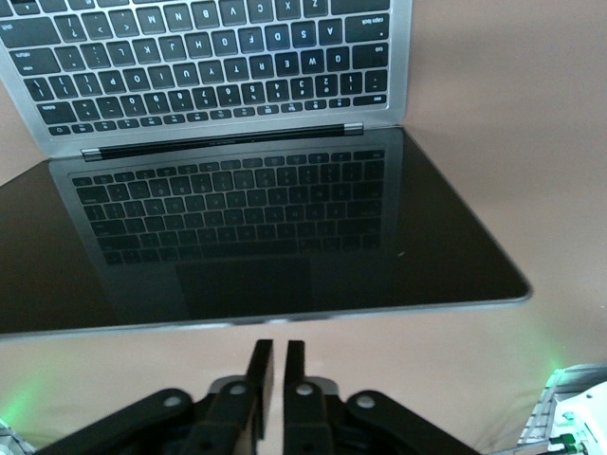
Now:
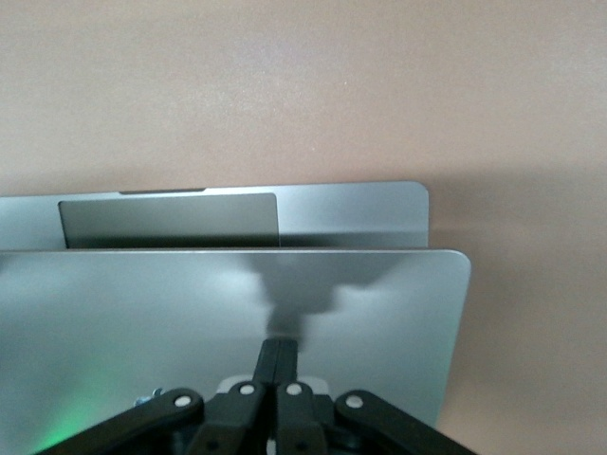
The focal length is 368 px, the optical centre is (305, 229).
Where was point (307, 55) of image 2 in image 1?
out of view
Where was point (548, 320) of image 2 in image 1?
out of view
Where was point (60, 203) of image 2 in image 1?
out of view
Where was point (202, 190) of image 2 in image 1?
out of view
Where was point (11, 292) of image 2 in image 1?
out of view
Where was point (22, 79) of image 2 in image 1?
out of view
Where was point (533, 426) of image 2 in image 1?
[501, 47]
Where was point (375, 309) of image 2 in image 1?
out of view
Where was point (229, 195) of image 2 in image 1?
out of view
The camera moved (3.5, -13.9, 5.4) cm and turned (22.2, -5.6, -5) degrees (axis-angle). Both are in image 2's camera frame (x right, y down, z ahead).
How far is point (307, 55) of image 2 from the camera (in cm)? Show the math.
Same point in image 1: out of view, so can't triangulate
Estimated depth ≈ 19.8 cm
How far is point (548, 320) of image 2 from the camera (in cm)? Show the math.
Same point in image 1: out of view, so can't triangulate
Estimated depth ≈ 21.8 cm
